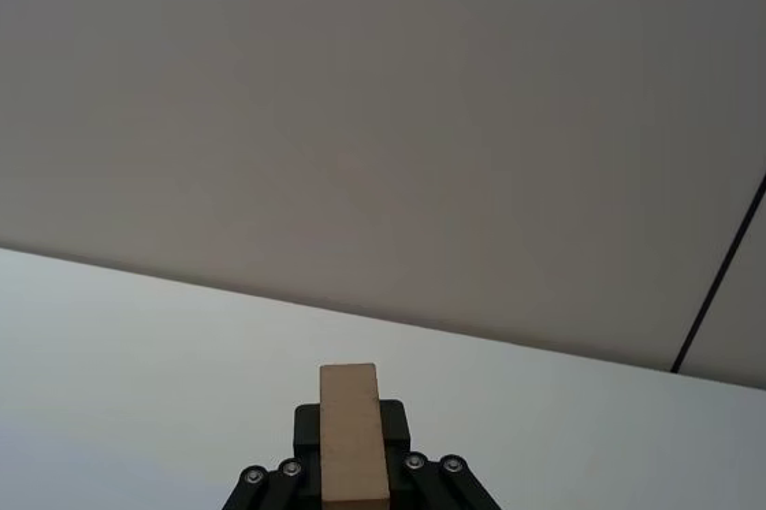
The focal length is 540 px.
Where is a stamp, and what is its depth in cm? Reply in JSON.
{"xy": [353, 446], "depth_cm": 15.0}
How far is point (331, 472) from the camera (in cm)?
14.4
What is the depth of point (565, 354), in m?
0.39
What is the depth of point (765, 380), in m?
0.37
